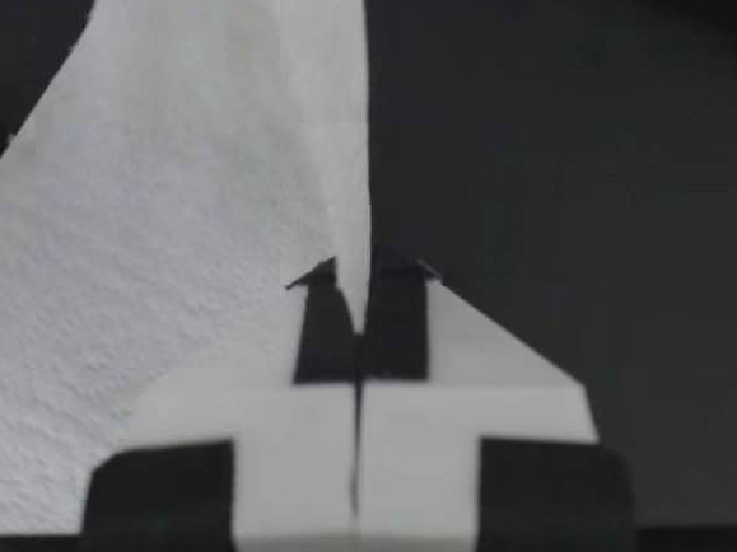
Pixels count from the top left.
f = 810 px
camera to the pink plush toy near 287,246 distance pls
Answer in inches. No pink plush toy in view
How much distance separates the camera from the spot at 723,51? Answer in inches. Roughly 8.8 inches
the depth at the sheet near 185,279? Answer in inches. Roughly 7.5 inches
